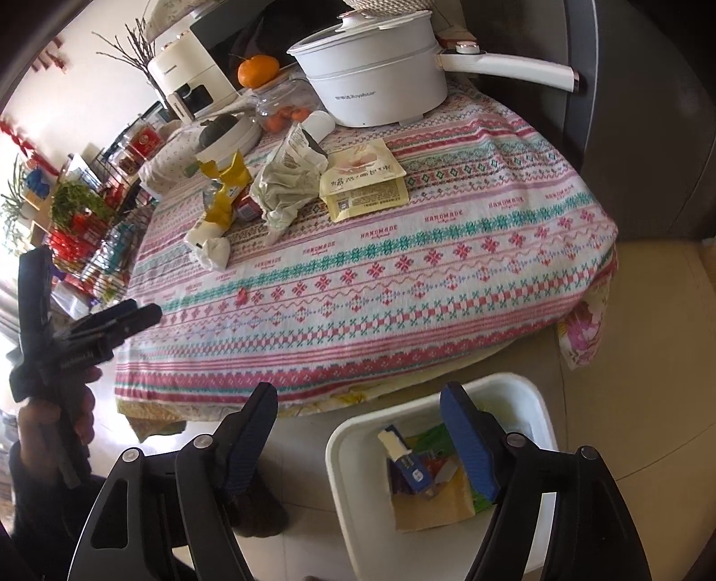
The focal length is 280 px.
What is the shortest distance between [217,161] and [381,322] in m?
0.52

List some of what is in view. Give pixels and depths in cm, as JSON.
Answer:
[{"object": "blue-and-white carton", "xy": [405, 461], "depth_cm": 28.2}, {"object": "white bin", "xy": [354, 487], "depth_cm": 26.7}]

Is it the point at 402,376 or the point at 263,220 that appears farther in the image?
the point at 263,220

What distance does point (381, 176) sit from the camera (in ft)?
0.87

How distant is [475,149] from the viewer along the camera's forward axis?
29.2cm

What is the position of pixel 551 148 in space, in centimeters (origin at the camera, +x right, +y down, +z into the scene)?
(25.1, -21.8, 24.8)

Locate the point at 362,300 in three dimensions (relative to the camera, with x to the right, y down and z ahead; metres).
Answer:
(0.002, -0.013, 0.262)

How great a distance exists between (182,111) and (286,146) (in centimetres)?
49.7

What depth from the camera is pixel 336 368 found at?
0.819 feet

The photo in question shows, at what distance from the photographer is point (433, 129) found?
0.33m

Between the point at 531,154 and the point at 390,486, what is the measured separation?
19.88 inches

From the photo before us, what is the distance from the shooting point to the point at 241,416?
0.288 feet

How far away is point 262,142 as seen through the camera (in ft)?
1.62

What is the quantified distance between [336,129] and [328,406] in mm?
455

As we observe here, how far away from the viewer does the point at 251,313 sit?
0.30m

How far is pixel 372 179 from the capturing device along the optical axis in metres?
0.27

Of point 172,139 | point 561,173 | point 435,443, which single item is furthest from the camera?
point 172,139

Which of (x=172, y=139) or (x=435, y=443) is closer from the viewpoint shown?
(x=435, y=443)
